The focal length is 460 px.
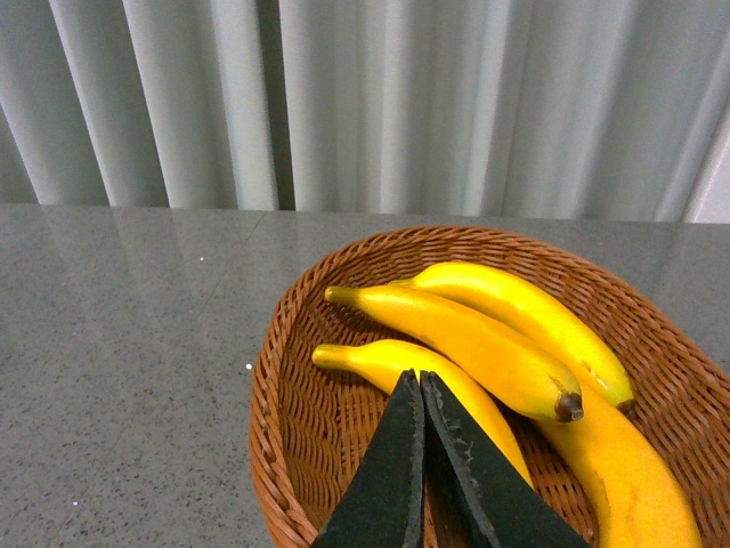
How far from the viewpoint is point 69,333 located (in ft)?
1.246

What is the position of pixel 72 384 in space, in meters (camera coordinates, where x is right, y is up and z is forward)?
(-0.215, -0.076, 0.329)

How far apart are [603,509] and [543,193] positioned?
48.2 centimetres

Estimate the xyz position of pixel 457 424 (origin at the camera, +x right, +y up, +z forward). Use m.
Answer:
(0.016, -0.025, 0.078)

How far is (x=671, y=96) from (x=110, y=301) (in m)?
0.659

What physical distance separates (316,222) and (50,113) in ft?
1.203

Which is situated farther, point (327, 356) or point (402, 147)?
point (402, 147)

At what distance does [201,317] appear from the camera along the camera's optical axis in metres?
0.399

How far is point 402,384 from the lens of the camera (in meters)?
0.090

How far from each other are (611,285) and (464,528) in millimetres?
316

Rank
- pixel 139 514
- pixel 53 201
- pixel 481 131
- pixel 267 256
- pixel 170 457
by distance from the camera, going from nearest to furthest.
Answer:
pixel 139 514
pixel 170 457
pixel 267 256
pixel 481 131
pixel 53 201

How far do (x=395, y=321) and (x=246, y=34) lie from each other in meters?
0.383

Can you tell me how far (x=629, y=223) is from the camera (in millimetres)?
589

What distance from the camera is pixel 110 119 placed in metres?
0.567

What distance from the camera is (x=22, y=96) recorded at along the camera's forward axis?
21.88 inches

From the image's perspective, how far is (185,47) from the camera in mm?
538

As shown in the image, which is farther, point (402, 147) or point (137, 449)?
point (402, 147)

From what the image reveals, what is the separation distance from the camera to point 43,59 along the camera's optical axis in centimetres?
54.4

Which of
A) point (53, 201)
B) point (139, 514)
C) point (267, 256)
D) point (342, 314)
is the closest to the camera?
point (139, 514)

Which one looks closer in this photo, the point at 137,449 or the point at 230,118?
the point at 137,449

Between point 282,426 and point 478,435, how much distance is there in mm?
168

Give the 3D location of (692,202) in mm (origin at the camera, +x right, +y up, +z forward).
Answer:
(426, 100, 585)

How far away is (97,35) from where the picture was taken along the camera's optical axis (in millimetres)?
520
